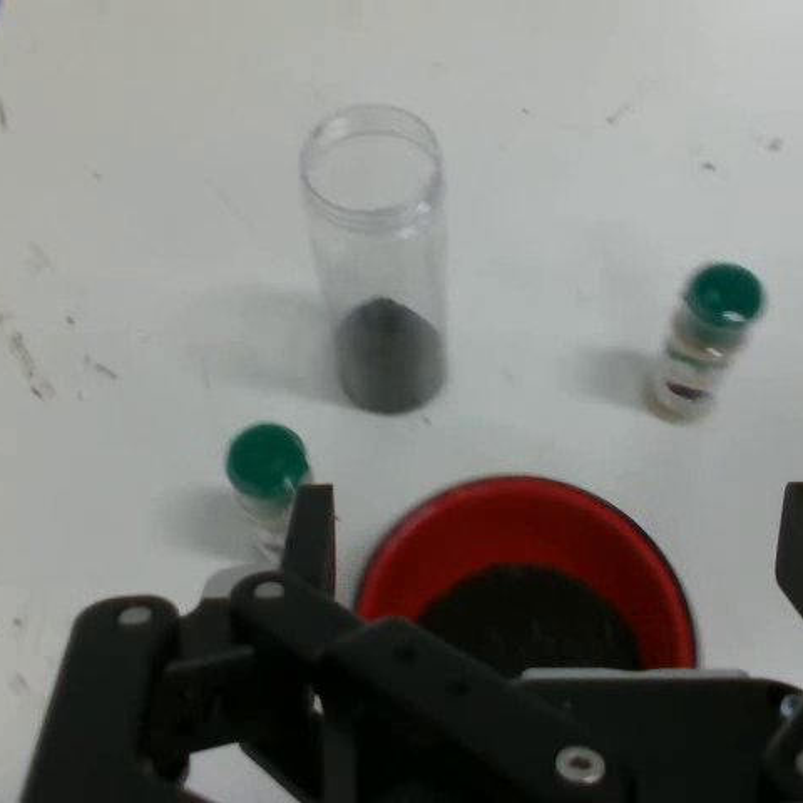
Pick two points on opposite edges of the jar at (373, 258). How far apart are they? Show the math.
Physical size ≈ 5.9 cm
Edge pixels: (317, 261), (444, 256)
Size in pixels = √((444 − 317)² + (261 − 256)²) = 127 px
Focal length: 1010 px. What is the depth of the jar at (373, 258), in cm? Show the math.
Depth = focal length × physical size ÷ size in pixels = 1010 × 5.9 ÷ 127 = 46.9 cm
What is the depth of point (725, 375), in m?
0.534
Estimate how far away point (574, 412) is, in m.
0.572
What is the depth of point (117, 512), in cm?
55.8
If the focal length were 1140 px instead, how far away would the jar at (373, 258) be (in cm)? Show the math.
Depth = focal length × physical size ÷ size in pixels = 1140 × 5.9 ÷ 127 = 53.0 cm
